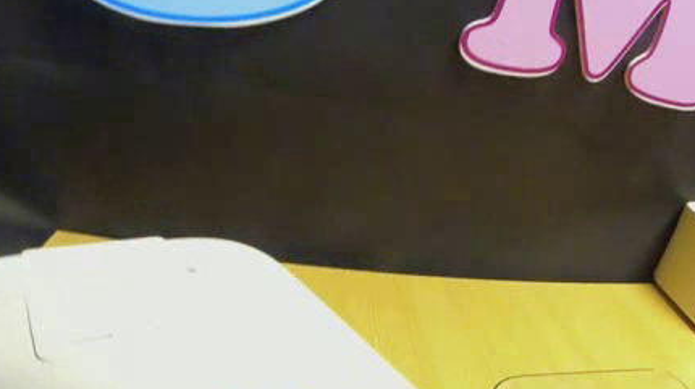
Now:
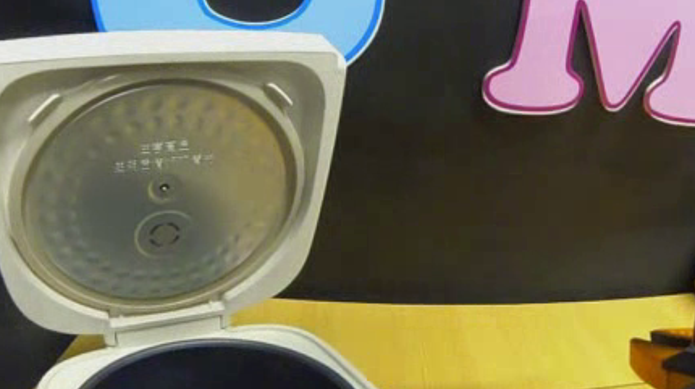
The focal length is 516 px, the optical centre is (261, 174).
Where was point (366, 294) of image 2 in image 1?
[314, 256]
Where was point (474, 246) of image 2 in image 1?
[433, 213]
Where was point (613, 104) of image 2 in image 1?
[594, 74]
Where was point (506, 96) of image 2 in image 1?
[484, 52]
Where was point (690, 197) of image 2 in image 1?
[659, 184]
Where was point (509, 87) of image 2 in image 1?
[488, 43]
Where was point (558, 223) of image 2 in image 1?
[523, 196]
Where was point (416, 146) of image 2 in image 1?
[381, 99]
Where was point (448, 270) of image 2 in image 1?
[403, 237]
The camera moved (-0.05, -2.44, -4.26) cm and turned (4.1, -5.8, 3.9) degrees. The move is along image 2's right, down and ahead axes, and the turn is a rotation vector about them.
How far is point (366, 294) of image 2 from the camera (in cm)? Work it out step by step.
In image 1: (314, 256)
Lens distortion: too large to triangulate
Estimated depth ≈ 64.9 cm
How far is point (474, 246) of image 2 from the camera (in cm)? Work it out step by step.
In image 1: (433, 213)
Lens distortion: too large to triangulate
Estimated depth ≈ 59.5 cm
